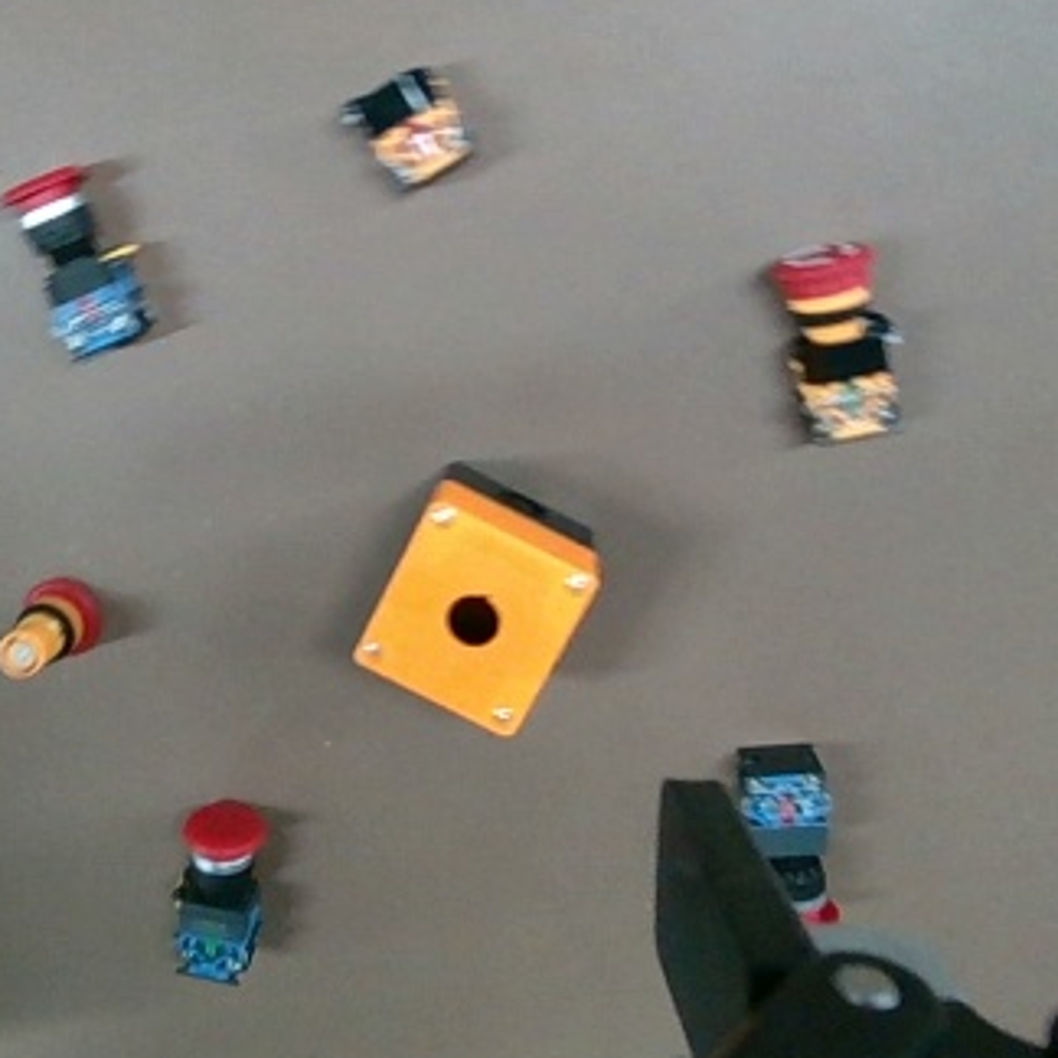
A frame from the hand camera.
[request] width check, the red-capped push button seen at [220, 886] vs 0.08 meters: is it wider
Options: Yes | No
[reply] No
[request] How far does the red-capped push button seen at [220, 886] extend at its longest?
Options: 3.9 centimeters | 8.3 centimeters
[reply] 8.3 centimeters
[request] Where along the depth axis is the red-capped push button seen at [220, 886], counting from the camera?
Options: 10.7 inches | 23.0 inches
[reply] 23.0 inches
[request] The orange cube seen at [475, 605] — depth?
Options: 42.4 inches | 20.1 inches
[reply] 20.1 inches
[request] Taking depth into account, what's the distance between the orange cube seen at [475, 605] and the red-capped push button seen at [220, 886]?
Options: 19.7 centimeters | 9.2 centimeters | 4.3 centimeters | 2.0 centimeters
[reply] 19.7 centimeters
